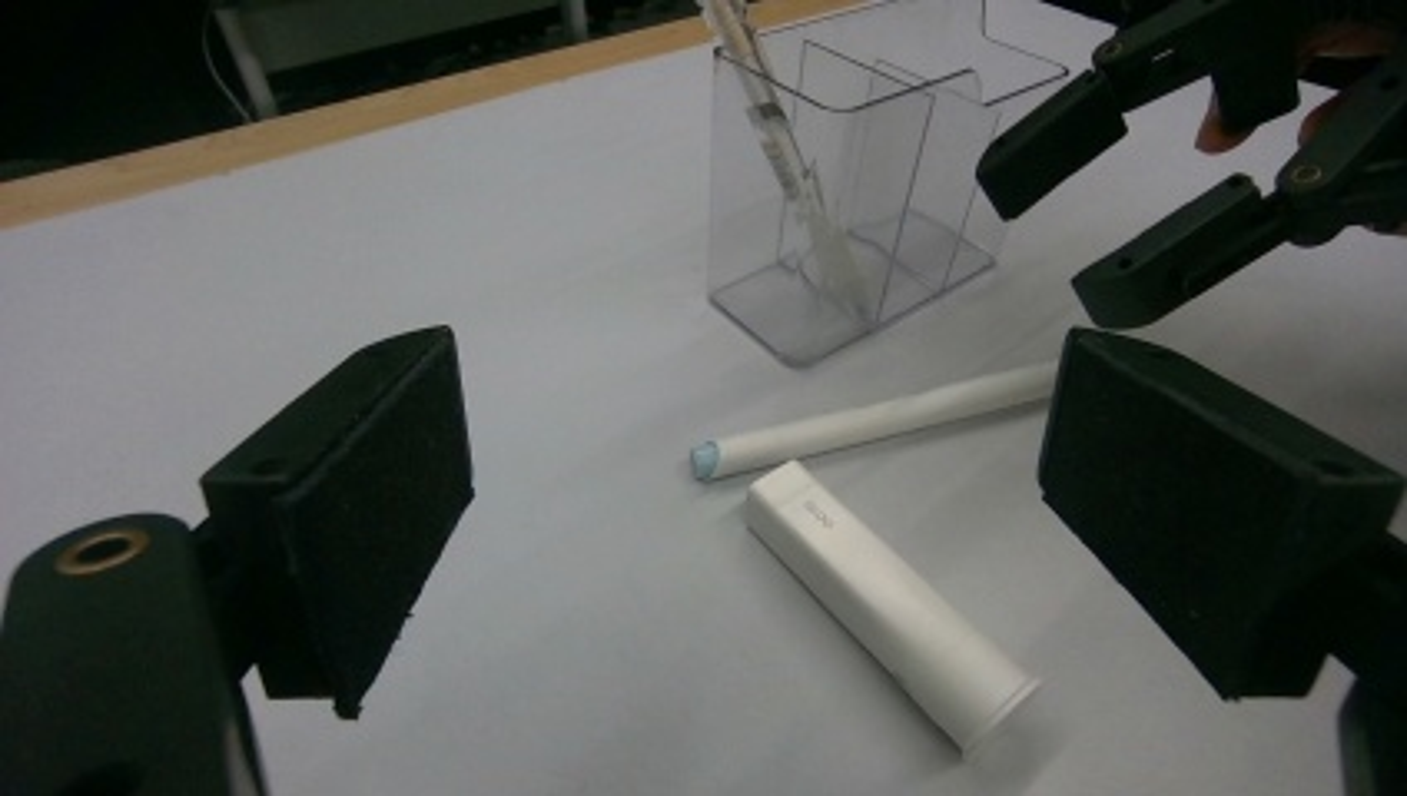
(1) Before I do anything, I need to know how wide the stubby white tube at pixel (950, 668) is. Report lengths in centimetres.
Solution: 2.3 cm.
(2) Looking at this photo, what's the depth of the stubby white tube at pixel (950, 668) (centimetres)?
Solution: 17.4 cm.
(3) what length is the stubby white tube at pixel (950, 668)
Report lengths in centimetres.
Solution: 8.7 cm.
